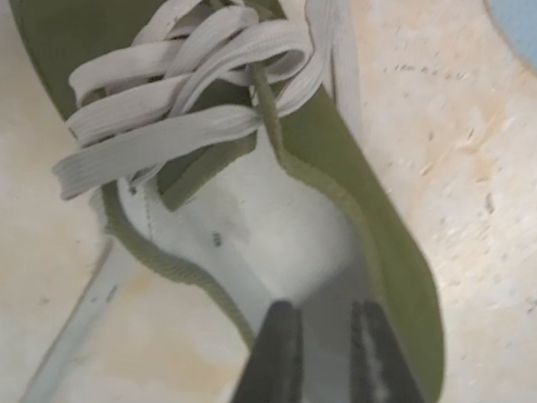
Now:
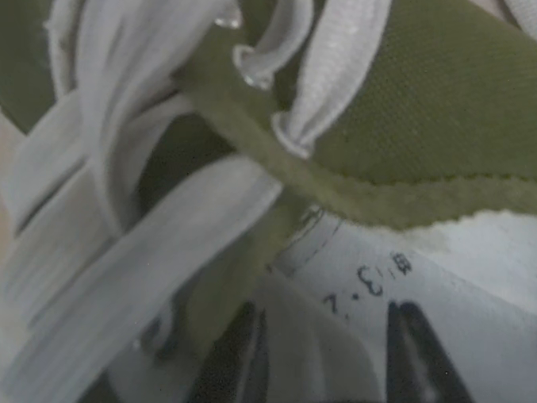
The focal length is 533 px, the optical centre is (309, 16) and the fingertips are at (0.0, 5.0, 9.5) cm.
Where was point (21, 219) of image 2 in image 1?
[101, 86]
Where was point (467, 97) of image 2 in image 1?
[329, 137]
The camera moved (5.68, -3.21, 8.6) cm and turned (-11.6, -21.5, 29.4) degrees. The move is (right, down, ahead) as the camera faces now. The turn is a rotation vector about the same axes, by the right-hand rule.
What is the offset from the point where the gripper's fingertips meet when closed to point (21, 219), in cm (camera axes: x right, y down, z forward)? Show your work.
Same point in image 1: (101, 86)
Lens distortion: small
With the camera's turn undone = (101, 86) rotated by (11.6, 21.5, -29.4) degrees = (334, 17)
Disparity in x = 334 − 21 = 313 px
Pixels from centre = 334 − 309 = 25 px
Depth = (focal length × move right − pixels from centre × move ahead) / disparity = (533 × 5.68 − 25 × 8.6) / 313 = (3027.44 − 215) / 313 = 2812.44 / 313 = 9.0 cm
Right of the camera ≈ -4.9 cm
Down from the camera ≈ 3.2 cm
From the fingertips = (right, down, depth) − fingertips = (-4.9, 3.2, 9.0) − (0.0, 5.0, 9.5) = (-4.9, -1.8, -0.5) cm
Would the fingertips close on that exact spot? no
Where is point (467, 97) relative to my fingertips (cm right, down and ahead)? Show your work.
Same point in image 1: (329, 137)
Lens distortion: small
With the camera's turn undone = (329, 137) rotated by (11.6, 21.5, -29.4) degrees = (567, -44)
Disparity in y = -44 − 97 = -141 px
Pixels from centre = -44 − 16 = -60 px
Depth = (focal length × move down − pixels from centre × move ahead) / disparity = (533 × (-3.21) − (-60) × 8.6) / (-141) = (-1710.93 − (-516)) / (-141) = -1194.93 / (-141) = 8.5 cm
Right of the camera = (x − centre x) × depth / focal length = (467 − 309) × 8.5 / 533 = 2.5 cm
Down from the camera = (y − centre y) × depth / focal length = (97 − 16) × 8.5 / 533 = 1.3 cm
From the fingertips = (right, down, depth) − fingertips = (2.5, 1.3, 8.5) − (0.0, 5.0, 9.5) = (2.5, -3.7, -1.0) cm
Would the fingertips close on that exact spot? no
